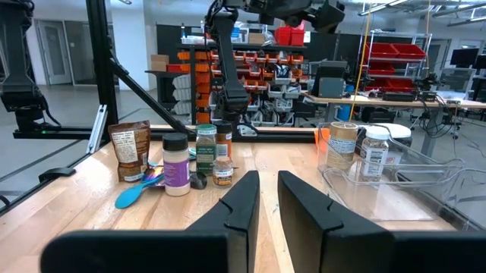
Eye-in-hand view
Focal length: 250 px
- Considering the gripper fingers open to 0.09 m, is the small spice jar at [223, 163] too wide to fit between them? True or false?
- False
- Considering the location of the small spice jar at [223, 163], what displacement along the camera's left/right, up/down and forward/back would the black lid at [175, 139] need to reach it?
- Right: 0.079 m, down: 0.045 m, forward: 0.053 m
